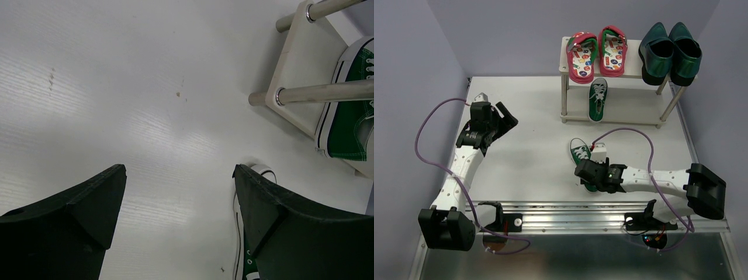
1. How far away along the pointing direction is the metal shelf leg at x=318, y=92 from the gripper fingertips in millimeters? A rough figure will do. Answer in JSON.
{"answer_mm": 167}
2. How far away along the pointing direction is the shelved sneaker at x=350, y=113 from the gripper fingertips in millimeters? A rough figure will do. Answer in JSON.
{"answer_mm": 210}
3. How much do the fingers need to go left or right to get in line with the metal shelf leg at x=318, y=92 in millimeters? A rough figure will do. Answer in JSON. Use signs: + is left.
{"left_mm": -184}
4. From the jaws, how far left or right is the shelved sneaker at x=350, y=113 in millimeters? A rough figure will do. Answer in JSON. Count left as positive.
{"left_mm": -294}
